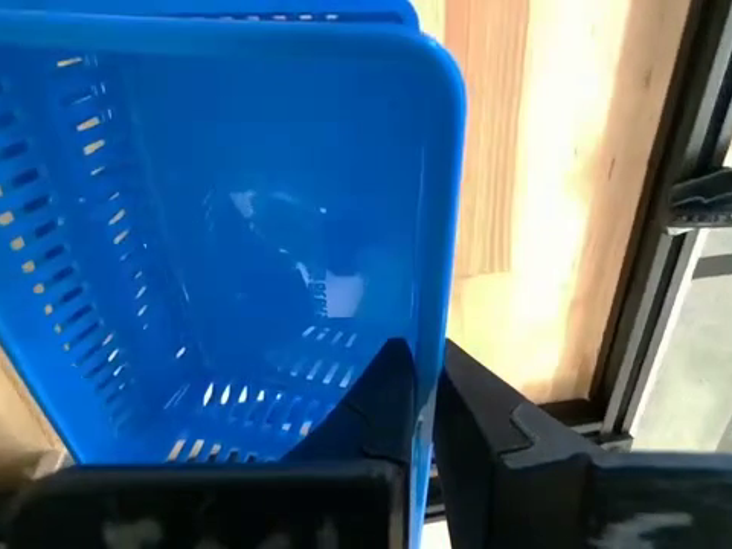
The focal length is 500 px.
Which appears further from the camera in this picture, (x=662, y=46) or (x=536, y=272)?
(x=536, y=272)

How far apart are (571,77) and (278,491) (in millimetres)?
208

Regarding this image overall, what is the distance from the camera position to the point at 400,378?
84mm

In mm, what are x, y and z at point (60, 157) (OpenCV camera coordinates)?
(-85, -32, 137)

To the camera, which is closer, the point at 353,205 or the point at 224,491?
the point at 224,491

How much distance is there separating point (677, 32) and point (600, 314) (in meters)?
0.14

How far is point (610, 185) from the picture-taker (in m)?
0.23

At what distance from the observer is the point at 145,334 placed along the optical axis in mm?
177

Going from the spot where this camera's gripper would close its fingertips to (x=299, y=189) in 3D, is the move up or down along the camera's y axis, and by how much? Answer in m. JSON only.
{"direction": "up", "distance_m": 0.046}

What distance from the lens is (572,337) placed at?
27.5cm

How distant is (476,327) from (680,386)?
1713 millimetres

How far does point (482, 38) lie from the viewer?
0.18 m

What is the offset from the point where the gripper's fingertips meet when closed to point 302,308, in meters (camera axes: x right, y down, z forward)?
(-0.035, -0.006, 0.072)

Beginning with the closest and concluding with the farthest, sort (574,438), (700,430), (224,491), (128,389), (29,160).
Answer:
(224,491) → (574,438) → (29,160) → (128,389) → (700,430)

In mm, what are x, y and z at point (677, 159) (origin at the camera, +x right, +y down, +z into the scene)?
(134, -49, 210)

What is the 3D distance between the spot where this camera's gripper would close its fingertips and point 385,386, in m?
0.03

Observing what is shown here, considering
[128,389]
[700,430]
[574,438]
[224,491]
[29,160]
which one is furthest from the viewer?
[700,430]

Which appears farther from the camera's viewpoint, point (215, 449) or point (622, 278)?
point (622, 278)

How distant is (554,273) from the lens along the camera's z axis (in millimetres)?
249

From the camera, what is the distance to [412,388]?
0.266 feet

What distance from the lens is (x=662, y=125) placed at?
0.695 ft

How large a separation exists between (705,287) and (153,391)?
160.6 centimetres

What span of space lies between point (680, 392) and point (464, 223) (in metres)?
1.79

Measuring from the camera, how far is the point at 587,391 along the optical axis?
0.988 feet

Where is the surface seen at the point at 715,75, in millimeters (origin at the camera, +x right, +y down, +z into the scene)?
(135, -77, 188)

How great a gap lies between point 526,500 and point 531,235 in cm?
19.8

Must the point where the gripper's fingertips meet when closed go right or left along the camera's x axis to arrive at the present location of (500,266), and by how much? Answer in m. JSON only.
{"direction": "right", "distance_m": 0.054}
